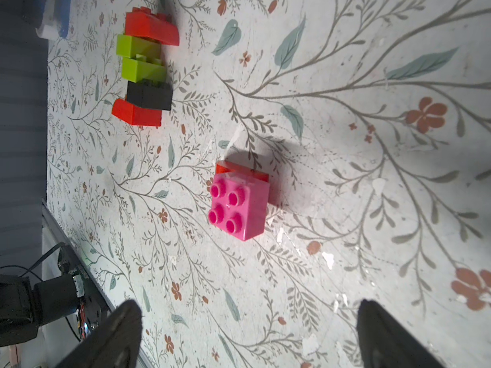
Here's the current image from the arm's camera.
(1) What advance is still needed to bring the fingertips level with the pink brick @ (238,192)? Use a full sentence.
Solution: The axial distance from the jaws to the pink brick @ (238,192) is 6.9 centimeters.
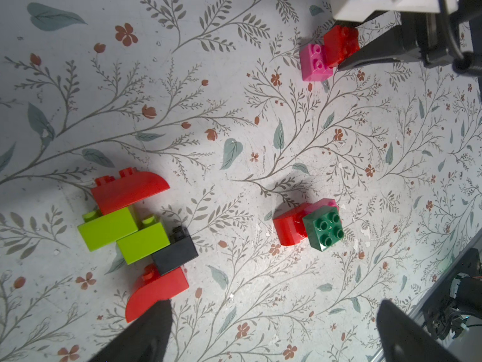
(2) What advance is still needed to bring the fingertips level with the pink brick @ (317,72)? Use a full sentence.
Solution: The axial distance from the jaws to the pink brick @ (317,72) is 21.3 centimeters.
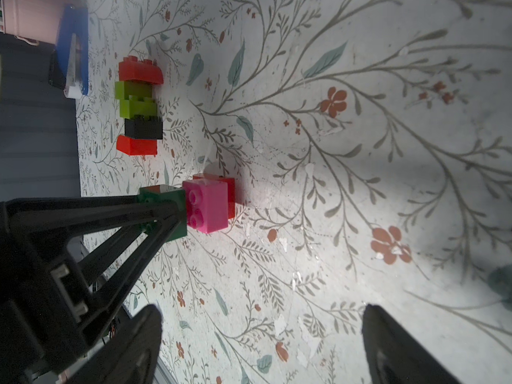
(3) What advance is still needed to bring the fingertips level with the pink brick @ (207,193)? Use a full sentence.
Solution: The axial distance from the jaws to the pink brick @ (207,193) is 8.7 centimeters.
